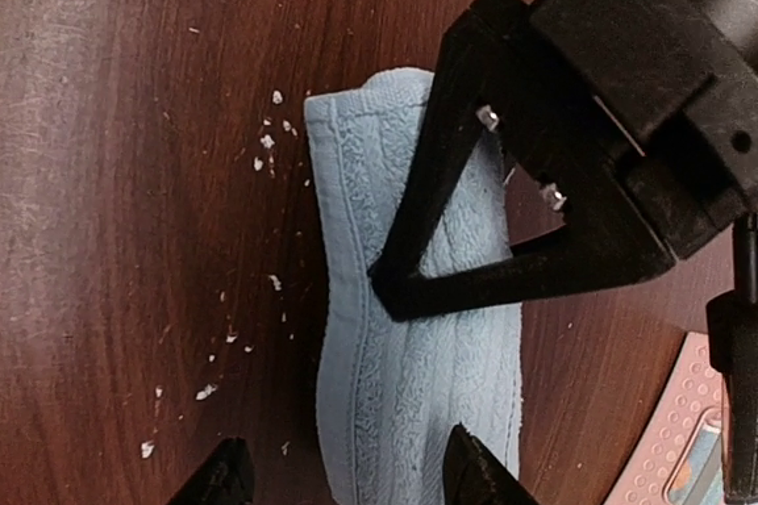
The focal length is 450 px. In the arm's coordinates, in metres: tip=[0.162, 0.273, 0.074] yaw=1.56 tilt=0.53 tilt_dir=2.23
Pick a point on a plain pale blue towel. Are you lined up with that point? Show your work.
Plain pale blue towel: pixel (396, 383)
Where the gripper would land: (272, 361)
Offset right in the image ≈ 0.023 m
Offset up in the image ≈ 0.006 m, after correcting for the viewing angle (in raw pixels, the point is below the landing spot)
Image right, in the arm's axes = (cos(yaw), sin(yaw)) = (cos(1.56), sin(1.56)) = (0.011, 1.000)
Image up, in the arm's axes = (-sin(yaw), cos(yaw)) = (-1.000, 0.011)
Move = offset right × image right + offset up × image up = 0.023 × (0.011, 1.000) + 0.006 × (-1.000, 0.011) = (-0.006, 0.023) m
Goal = tip + move = (0.162, 0.273) + (-0.006, 0.023) = (0.156, 0.296) m
Length of the move = √((-0.006)² + 0.023²) = 0.024 m
Lined up (within 0.02 m)? 0.024 ≥ 0.02, so no
